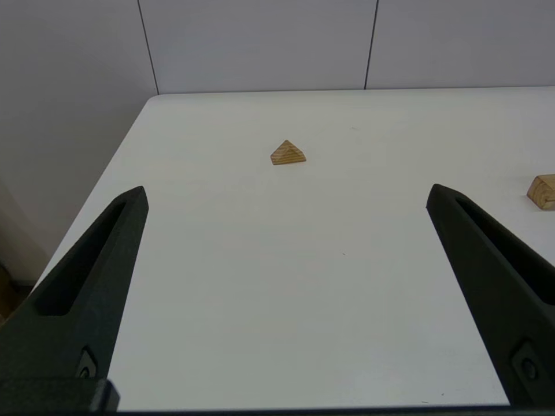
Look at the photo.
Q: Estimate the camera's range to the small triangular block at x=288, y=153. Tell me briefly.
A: 0.527 meters from the camera.
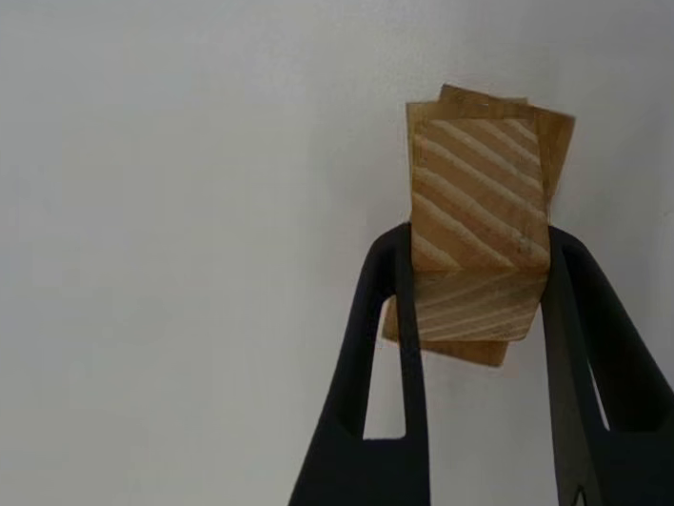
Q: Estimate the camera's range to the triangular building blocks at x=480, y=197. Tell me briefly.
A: 0.117 meters from the camera.
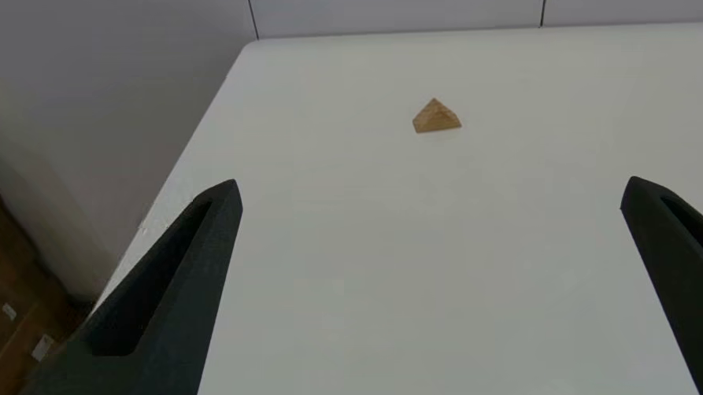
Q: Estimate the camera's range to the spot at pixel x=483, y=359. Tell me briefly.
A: 0.316 meters from the camera.
